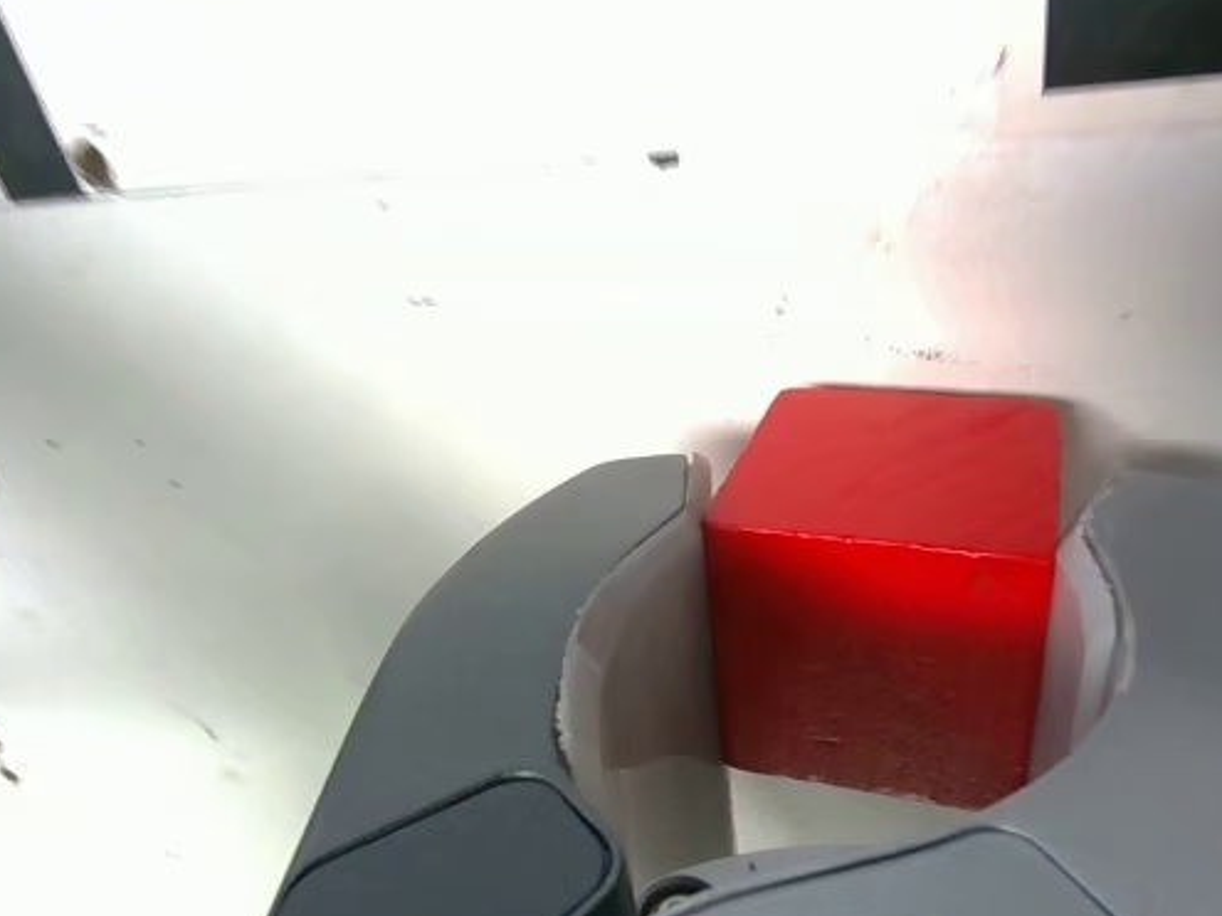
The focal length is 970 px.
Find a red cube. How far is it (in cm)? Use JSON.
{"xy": [889, 583], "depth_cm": 11.0}
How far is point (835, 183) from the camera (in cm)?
13.4
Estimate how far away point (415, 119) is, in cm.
14.9
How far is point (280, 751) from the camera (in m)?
0.255
